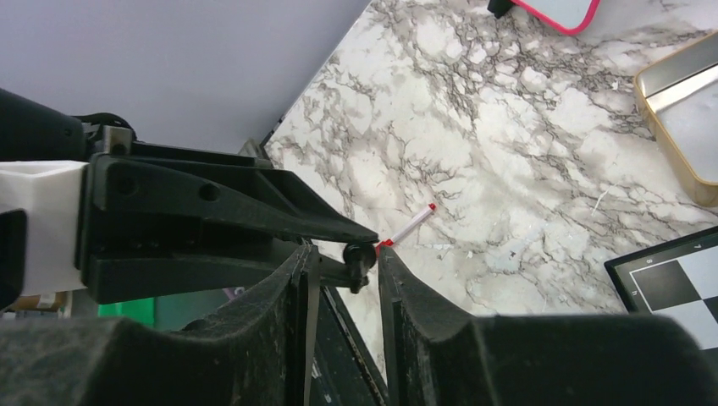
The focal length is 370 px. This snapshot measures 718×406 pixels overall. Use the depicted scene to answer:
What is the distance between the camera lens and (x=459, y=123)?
1.536 feet

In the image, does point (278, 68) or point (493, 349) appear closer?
point (493, 349)

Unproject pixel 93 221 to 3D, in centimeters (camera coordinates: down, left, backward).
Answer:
(0.7, 11.7, -15.9)

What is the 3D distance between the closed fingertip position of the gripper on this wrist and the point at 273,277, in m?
0.047

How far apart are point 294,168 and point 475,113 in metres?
0.344

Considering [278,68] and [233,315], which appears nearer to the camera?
[233,315]

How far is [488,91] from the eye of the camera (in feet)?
1.488

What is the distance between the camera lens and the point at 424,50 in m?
0.547

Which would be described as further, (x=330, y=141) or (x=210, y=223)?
(x=330, y=141)

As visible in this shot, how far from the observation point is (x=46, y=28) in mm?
537

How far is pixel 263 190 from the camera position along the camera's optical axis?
20.3cm

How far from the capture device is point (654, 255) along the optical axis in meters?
0.291

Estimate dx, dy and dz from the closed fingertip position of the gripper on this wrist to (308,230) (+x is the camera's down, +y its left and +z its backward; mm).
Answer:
(-7, 19, -23)

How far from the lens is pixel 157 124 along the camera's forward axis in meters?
0.694

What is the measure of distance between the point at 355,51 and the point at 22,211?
0.595m

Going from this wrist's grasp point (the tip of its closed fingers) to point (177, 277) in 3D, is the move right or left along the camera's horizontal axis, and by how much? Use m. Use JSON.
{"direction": "left", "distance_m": 0.079}

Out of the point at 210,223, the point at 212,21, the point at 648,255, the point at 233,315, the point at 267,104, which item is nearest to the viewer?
the point at 233,315

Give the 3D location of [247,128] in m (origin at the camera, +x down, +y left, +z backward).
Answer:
(-0.164, 0.241, -0.782)

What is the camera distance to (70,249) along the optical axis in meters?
0.163

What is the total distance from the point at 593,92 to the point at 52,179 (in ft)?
1.447

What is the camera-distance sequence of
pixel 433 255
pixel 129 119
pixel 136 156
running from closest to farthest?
pixel 136 156 → pixel 433 255 → pixel 129 119

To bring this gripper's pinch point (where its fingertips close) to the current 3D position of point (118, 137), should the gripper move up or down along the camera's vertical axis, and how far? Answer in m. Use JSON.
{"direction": "up", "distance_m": 0.049}

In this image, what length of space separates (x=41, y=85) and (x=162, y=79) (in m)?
0.173

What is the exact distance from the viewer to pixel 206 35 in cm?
63.4

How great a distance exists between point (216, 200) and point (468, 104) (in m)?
0.384

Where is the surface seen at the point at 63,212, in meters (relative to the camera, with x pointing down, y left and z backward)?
(0.003, 0.129, -0.157)

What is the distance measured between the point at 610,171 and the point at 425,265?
21.3cm
